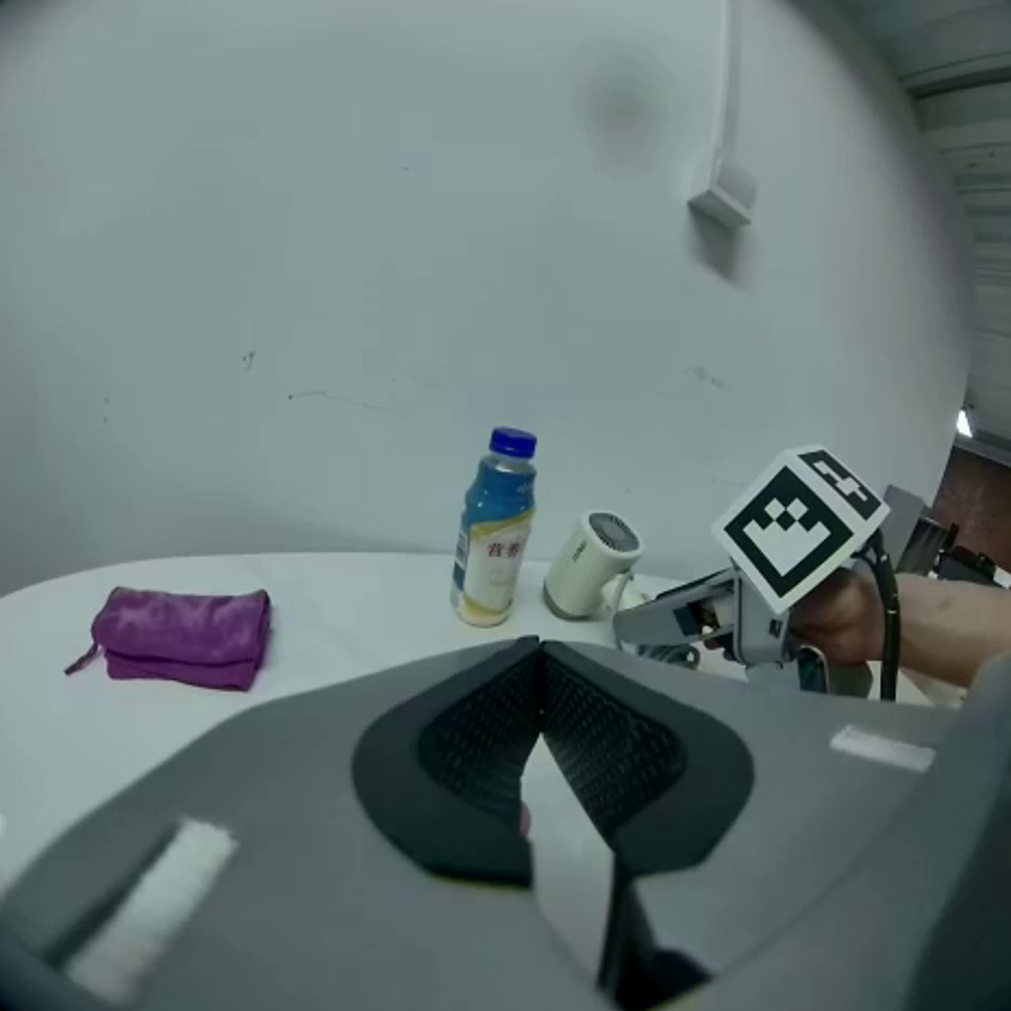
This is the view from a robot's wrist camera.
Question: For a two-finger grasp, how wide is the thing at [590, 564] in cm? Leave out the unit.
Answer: 7.2

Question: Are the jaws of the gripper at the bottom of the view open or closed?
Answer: Closed, with the tips touching.

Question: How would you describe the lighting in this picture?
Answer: Rather dim, with a cool greenish tint.

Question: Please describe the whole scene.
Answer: A white table stands against a plain, lightly marked wall, with a folded purple cloth on the left and a blue-capped bottle and a cream-coloured cylindrical object near the middle. On the right, a person's hand holds a gripper device topped with a cube bearing black and white markers. The gripper carrying the camera fills the bottom of the view.

